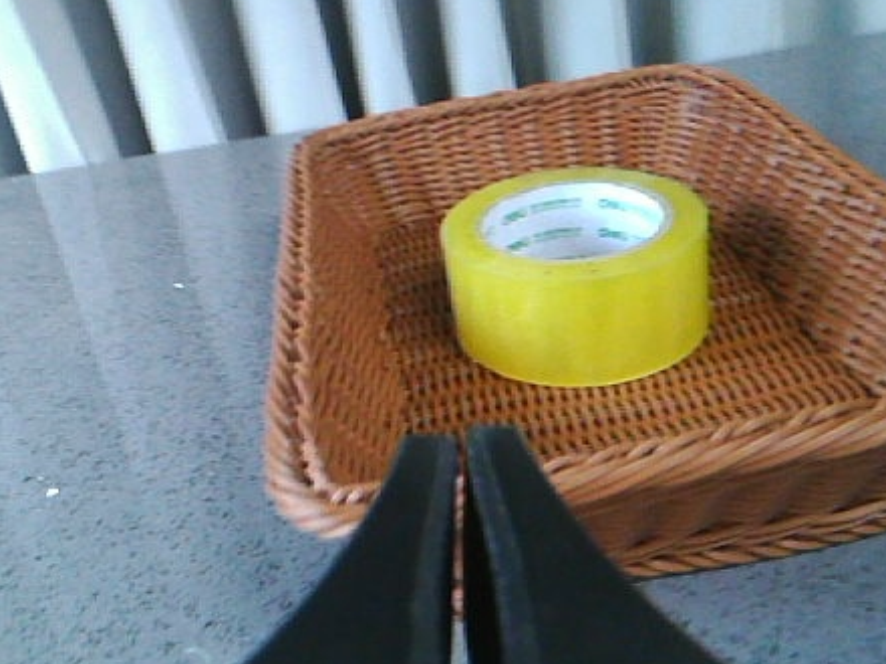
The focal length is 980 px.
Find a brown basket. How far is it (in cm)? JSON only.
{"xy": [874, 349], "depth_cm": 36.1}
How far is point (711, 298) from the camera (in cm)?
43.5
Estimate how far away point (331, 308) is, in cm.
38.3
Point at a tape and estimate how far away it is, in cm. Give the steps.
Position in the image: (574, 264)
Endpoints: (448, 279), (708, 273)
Span in the image = √((708 − 448)² + (279 − 273)²) = 260 px
Real span ≈ 10.3 cm
Distance = focal length × real span / span in the image = 980 × 10.3 / 260 = 38.8 cm
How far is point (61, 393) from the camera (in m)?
0.451
